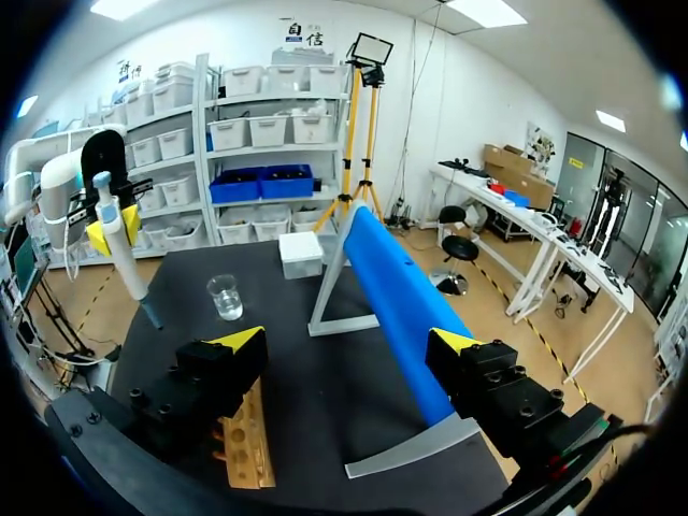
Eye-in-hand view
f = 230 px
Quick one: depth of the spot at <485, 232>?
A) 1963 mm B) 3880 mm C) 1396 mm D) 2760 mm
D

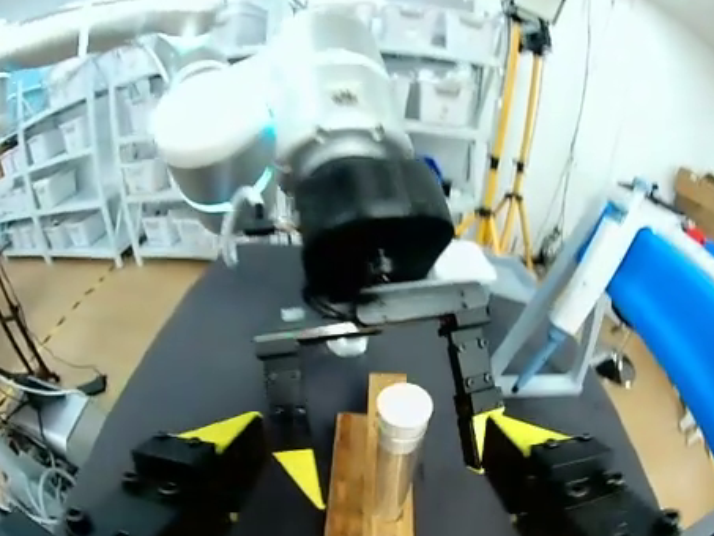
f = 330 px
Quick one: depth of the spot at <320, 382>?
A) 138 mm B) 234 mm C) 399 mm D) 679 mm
C

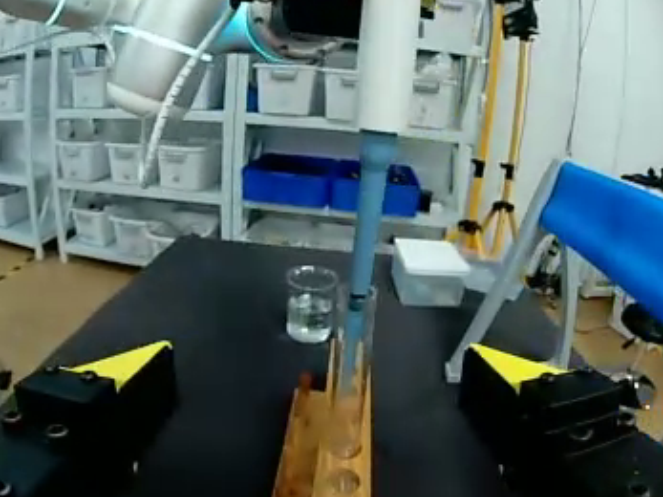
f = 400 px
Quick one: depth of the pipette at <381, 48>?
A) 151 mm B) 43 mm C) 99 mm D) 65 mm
A

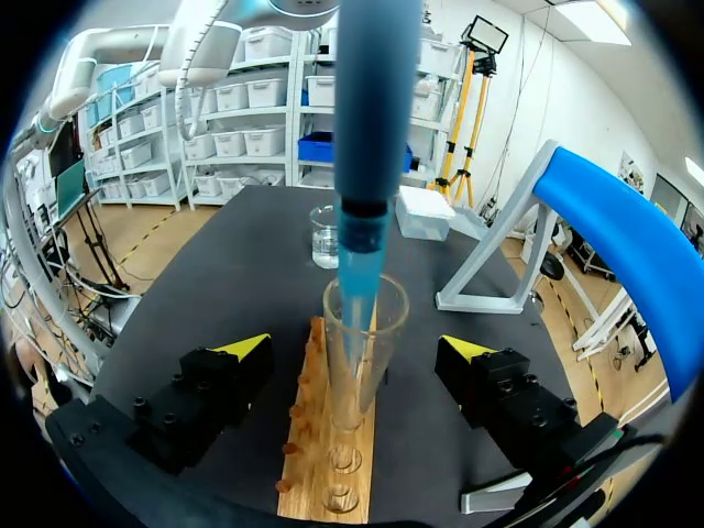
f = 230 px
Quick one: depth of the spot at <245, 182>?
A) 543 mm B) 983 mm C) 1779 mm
C

